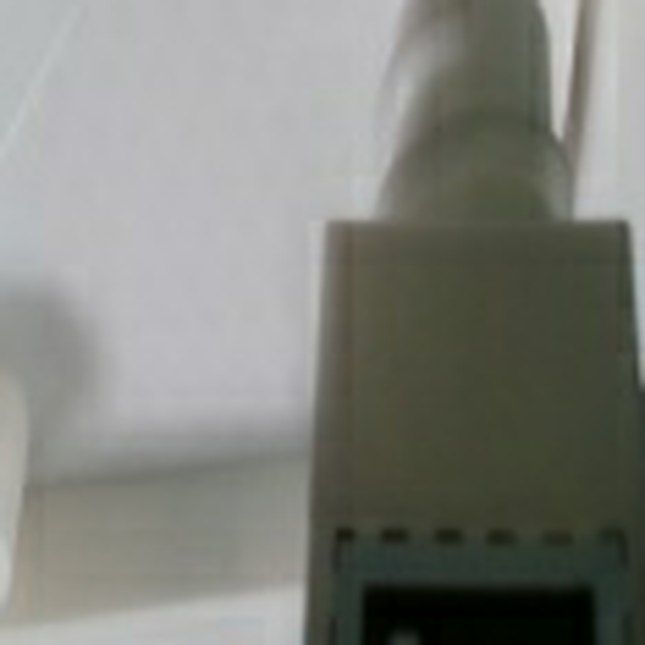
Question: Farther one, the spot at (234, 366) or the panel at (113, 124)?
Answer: spot at (234, 366)

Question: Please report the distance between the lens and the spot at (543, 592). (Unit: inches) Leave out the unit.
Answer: 2.7

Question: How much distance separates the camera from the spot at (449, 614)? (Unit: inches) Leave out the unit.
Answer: 2.7

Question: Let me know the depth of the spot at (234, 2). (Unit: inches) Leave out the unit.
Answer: 7.2

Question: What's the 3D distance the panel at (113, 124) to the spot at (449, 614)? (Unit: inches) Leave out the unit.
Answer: 5.6

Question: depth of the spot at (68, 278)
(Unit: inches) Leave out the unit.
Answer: 8.4

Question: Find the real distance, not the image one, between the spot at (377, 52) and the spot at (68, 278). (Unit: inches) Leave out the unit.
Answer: 3.1

